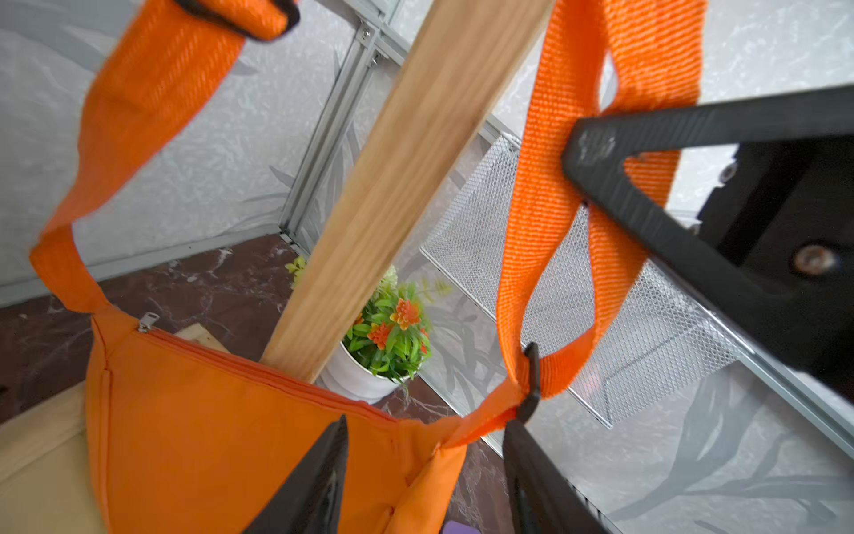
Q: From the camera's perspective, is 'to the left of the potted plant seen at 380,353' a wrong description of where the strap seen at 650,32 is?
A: Yes.
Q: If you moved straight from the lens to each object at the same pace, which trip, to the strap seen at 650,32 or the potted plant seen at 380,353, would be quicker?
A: The strap.
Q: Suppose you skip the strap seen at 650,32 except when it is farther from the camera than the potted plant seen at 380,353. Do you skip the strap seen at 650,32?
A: Yes.
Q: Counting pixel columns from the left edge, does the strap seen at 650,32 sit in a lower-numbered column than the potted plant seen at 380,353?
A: No.
